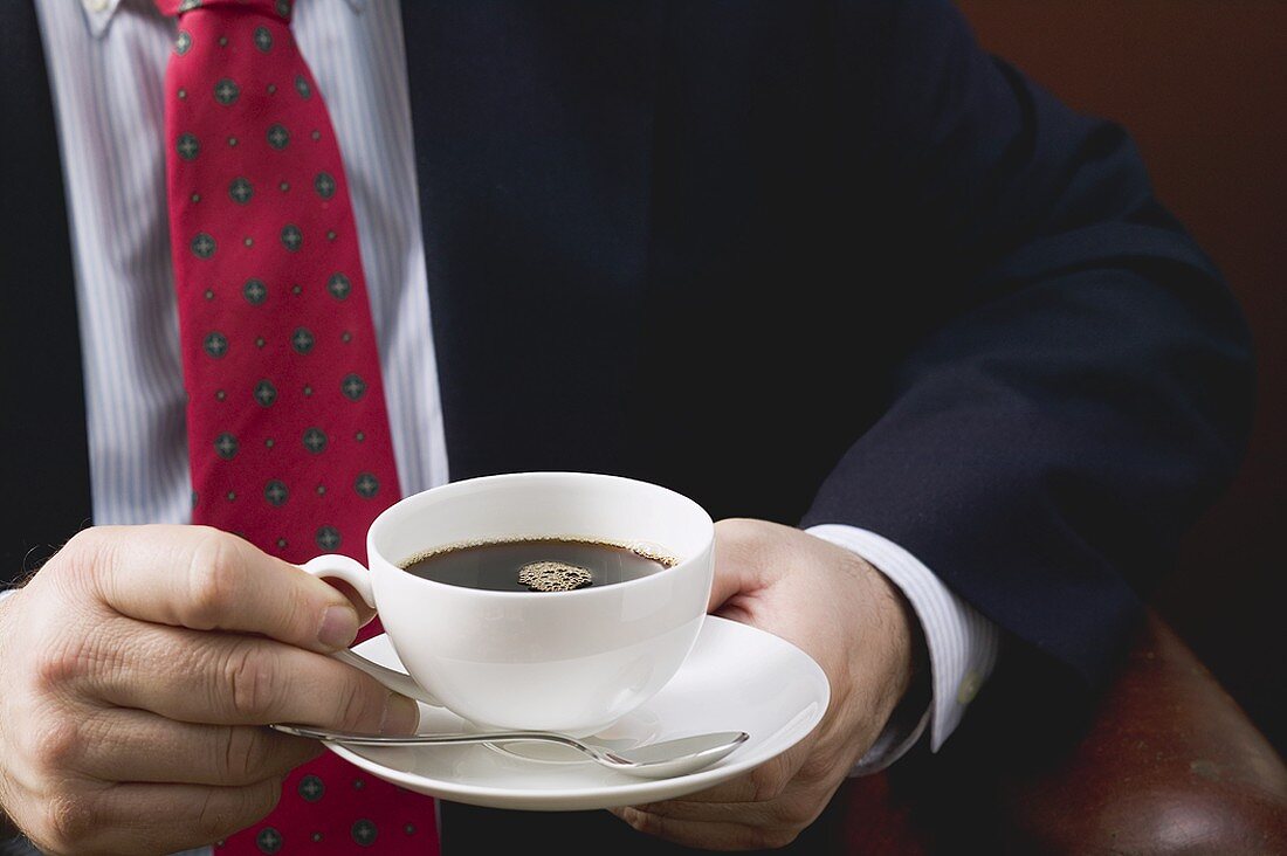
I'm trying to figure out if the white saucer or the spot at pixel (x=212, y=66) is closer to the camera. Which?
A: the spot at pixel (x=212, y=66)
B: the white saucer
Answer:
B: the white saucer
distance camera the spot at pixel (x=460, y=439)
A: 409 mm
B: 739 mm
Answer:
B: 739 mm
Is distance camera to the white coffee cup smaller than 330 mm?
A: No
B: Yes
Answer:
A: No
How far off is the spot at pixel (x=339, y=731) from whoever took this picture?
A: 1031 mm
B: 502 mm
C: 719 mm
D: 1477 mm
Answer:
B: 502 mm
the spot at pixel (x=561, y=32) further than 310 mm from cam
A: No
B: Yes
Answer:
B: Yes
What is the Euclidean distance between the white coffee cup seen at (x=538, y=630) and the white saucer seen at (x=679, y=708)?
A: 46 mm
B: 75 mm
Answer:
B: 75 mm
